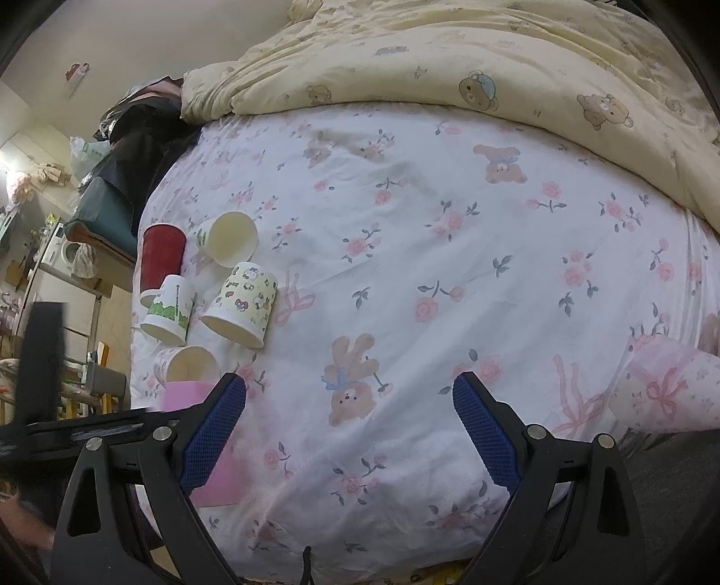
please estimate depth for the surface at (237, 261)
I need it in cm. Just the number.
32.9

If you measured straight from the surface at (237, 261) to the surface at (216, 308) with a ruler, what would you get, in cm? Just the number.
10.7

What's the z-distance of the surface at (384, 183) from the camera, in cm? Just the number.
29.6

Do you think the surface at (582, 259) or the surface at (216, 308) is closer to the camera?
surface at (582, 259)

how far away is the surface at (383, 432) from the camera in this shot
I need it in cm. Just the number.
19.1

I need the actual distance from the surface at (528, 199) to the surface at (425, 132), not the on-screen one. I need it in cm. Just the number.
15.7

